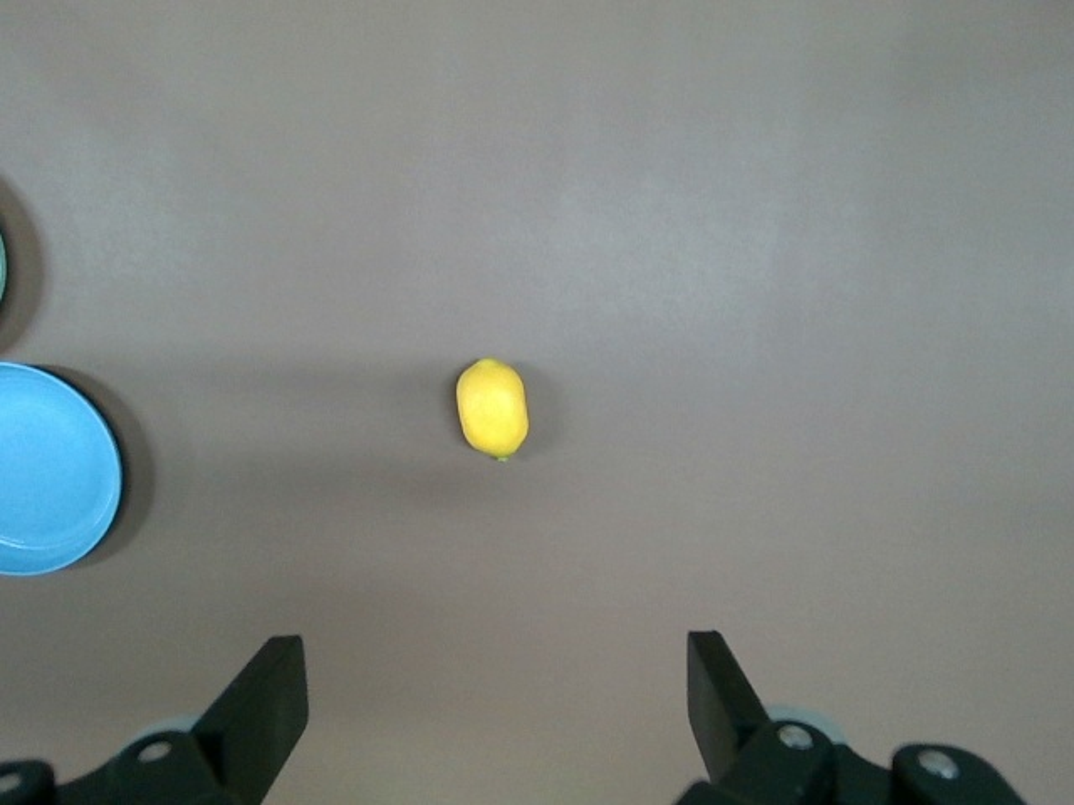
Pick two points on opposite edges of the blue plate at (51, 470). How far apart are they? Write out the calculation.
True size: about 17.7 cm
Edges: (62, 379), (62, 569)
Size in the image = 569 - 379 = 190 px
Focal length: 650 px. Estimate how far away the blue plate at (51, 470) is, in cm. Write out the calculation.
Depth = focal length * true size / size in the image = 650 * 17.7 / 190 = 60.6 cm
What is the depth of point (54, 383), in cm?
57.7
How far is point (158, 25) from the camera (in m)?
0.544
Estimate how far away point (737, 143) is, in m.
0.555
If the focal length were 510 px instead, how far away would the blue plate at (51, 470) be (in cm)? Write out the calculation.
Depth = focal length * true size / size in the image = 510 * 17.7 / 190 = 47.5 cm
